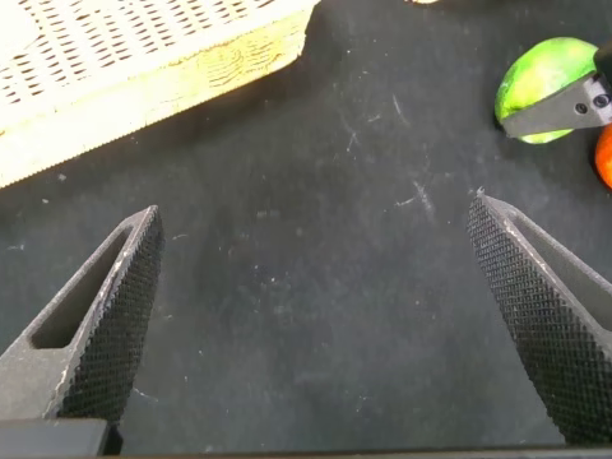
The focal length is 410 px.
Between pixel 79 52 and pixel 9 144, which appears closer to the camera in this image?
pixel 9 144

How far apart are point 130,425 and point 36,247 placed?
0.119 meters

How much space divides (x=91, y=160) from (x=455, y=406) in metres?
0.285

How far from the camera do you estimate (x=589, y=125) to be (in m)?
0.258

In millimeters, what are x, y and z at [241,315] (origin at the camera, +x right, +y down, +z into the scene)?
(-40, 54, 256)

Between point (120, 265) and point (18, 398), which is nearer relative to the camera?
point (18, 398)

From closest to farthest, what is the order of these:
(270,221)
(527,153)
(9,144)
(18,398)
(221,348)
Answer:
1. (18,398)
2. (9,144)
3. (221,348)
4. (270,221)
5. (527,153)

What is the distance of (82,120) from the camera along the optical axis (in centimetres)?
21.9

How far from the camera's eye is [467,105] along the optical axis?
32.4 centimetres

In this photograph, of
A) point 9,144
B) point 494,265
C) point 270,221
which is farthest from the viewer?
point 270,221

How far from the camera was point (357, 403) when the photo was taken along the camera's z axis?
0.260 meters

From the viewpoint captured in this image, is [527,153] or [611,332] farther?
[527,153]

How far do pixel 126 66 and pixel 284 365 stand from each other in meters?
0.192

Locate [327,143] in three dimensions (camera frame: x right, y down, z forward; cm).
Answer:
(1.4, -6.0, 29.0)

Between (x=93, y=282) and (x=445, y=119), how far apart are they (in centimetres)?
29.5

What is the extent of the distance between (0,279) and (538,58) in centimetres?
37.1

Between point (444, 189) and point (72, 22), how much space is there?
0.911ft

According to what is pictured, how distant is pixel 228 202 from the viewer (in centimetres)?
26.7

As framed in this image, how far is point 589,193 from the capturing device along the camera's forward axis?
1.103ft

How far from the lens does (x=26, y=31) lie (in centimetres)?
24.9

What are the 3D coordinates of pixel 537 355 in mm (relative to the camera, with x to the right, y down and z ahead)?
(52, 28, 95)

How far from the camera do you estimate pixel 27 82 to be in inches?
9.61

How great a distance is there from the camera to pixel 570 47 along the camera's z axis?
0.924 ft
